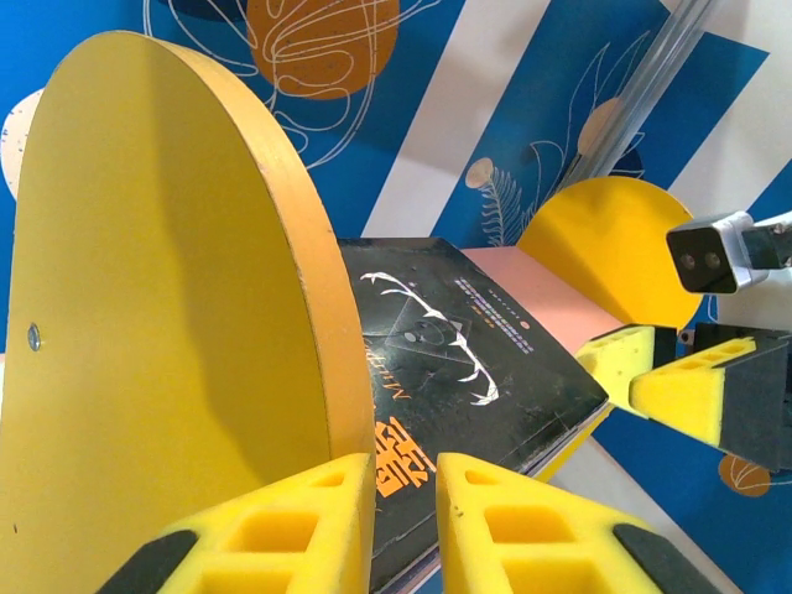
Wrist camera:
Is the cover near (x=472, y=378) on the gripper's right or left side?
right
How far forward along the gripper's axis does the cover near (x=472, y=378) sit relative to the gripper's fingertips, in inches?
about 4.4 in
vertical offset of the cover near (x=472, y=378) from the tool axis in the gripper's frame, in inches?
down 2.2 in
